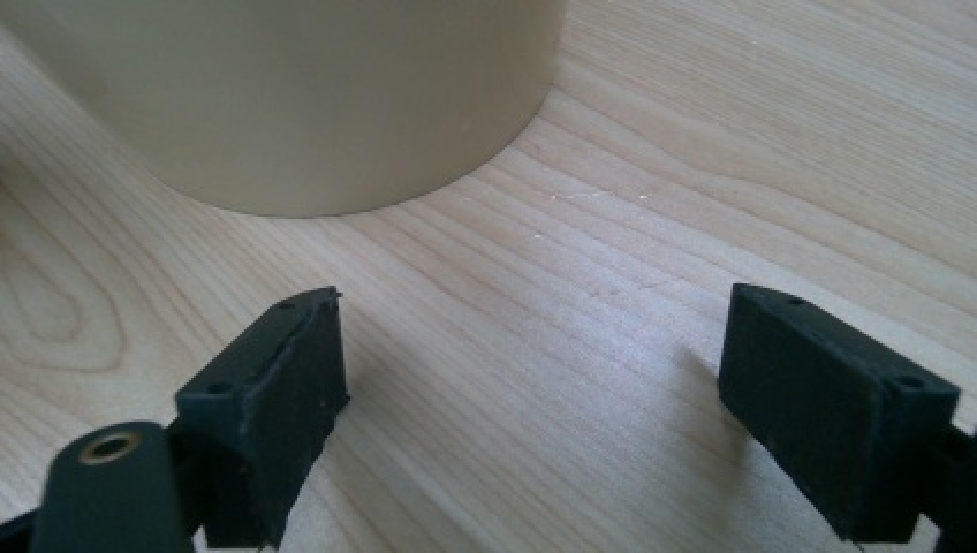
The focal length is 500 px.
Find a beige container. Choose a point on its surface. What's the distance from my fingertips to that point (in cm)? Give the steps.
Where the fingertips would meet: at (526, 314), depth ≈ 11.2 cm
Beige container: at (296, 107), depth ≈ 9.2 cm
Forward = object depth - fingertip depth = 9.2 - 11.2 = -2.0 cm
Right of the fingertips ≈ -4.4 cm
Down from the fingertips ≈ -4.0 cm
Straight-line distance = √(forward² + right² + down²) = √((-2.0)² + (-4.4)² + (-4.0)²) = 6.3 cm
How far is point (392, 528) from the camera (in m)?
0.089
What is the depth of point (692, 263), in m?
0.116
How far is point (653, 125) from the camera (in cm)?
13.8
